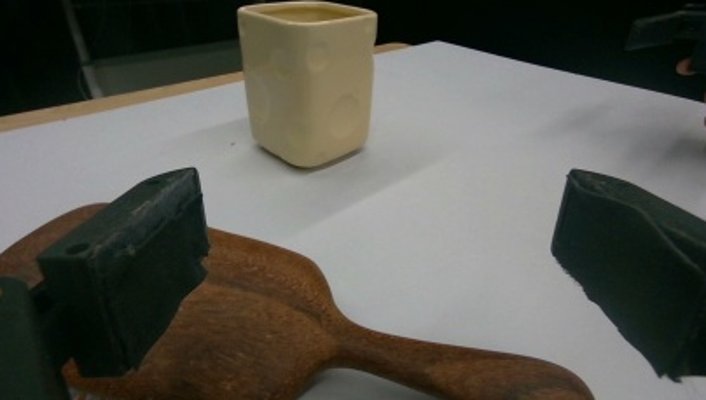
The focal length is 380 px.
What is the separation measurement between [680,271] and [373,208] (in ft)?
0.683

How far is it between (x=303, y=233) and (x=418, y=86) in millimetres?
323

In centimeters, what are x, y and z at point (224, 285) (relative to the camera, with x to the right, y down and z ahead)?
(-5.2, 3.5, 15.3)

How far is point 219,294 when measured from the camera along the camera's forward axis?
0.150 metres

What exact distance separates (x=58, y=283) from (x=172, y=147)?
294mm

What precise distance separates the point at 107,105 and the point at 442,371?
0.452 meters

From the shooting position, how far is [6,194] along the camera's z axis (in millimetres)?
258

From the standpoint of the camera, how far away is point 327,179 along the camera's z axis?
0.295 meters

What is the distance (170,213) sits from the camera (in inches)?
3.08

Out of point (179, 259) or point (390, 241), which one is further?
point (390, 241)

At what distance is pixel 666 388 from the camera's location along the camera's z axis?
0.166m

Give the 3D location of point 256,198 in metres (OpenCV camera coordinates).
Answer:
(-0.068, -0.001, 0.268)

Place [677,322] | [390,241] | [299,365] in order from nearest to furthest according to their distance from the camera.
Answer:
[677,322] < [299,365] < [390,241]

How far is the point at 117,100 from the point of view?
0.441 meters

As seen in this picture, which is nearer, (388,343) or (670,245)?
(670,245)

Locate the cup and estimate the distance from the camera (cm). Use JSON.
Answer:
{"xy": [306, 81], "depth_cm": 25.4}

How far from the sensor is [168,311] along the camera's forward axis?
0.077 m

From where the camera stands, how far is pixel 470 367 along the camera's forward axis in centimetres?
14.1
